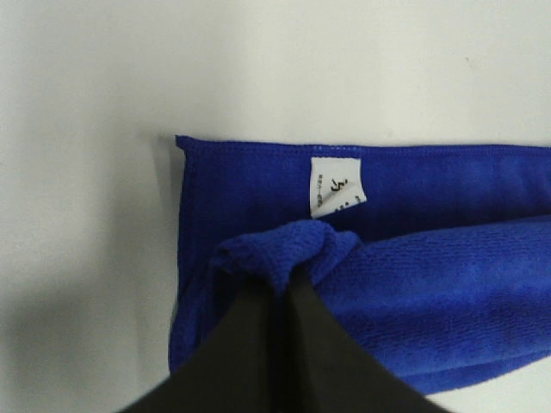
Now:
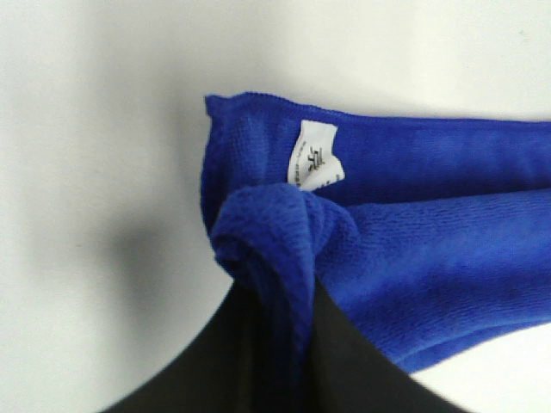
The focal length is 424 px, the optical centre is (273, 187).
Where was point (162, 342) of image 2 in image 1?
[76, 377]
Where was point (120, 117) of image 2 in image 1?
[42, 100]
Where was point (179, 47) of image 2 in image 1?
[120, 29]
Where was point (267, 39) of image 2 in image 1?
[220, 31]
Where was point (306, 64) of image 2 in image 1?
[262, 63]
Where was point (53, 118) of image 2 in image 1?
out of view
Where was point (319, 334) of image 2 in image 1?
on the gripper
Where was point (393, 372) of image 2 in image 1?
on the gripper
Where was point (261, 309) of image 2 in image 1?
on the gripper
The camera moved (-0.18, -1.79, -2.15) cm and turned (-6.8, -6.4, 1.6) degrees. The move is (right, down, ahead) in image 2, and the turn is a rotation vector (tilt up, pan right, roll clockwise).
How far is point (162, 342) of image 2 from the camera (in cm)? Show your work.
Same point in image 1: (76, 377)
Lens distortion: small
Corrected for the turn = (76, 377) rotated by (6.8, 6.4, -1.6) degrees = (142, 317)
Disparity in y = 317 − 342 = -25 px
Pixels from centre = 317 − 187 = 130 px
Depth = (focal length × move down − pixels from centre × move ahead) ÷ disparity = (424 × (-1.79) − 130 × (-2.15)) ÷ (-25) = (-758.96 − (-279.5)) ÷ (-25) = -479.46 ÷ (-25) = 19.2 cm
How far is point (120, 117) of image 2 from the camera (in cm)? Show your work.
Same point in image 1: (42, 100)
Lens distortion: small
Corrected for the turn = (42, 100) rotated by (6.8, 6.4, -1.6) degrees = (91, 58)
Disparity in y = 58 − 117 = -59 px
Pixels from centre = 58 − 187 = -129 px
Depth = (focal length × move down − pixels from centre × move ahead) ÷ disparity = (424 × (-1.79) − (-129) × (-2.15)) ÷ (-59) = (-758.96 − 277.35) ÷ (-59) = -1036.31 ÷ (-59) = 17.6 cm
